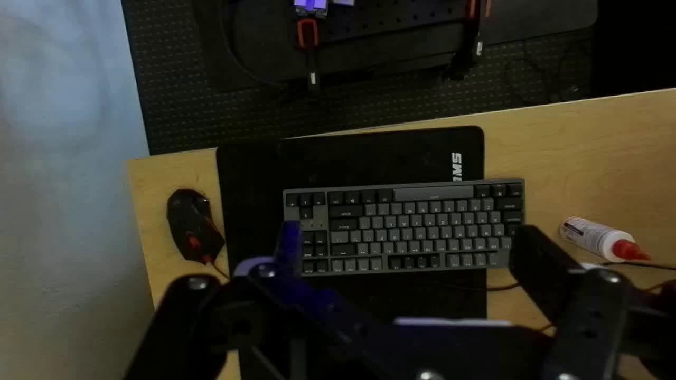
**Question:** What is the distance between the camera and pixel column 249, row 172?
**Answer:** ~23.3 in.

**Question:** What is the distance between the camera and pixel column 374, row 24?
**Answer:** ~21.7 in.

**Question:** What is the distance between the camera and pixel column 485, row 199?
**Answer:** ~22.5 in.

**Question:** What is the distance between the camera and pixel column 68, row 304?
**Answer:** ~34.4 in.

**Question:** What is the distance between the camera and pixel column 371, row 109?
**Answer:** ~52.7 in.

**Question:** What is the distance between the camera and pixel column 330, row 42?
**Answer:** ~22.0 in.

